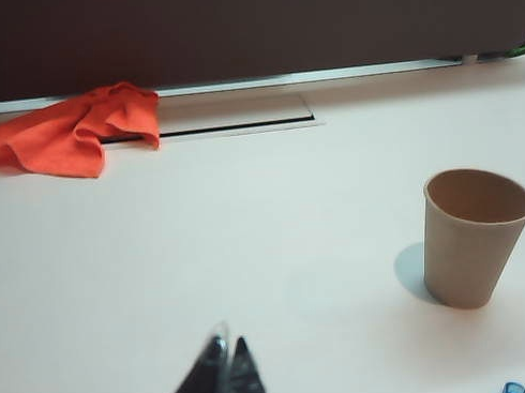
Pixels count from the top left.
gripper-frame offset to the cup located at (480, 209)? Right 17.4 cm, then down 14.5 cm, then forward 26.3 cm
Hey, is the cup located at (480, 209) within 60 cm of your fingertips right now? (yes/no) Yes
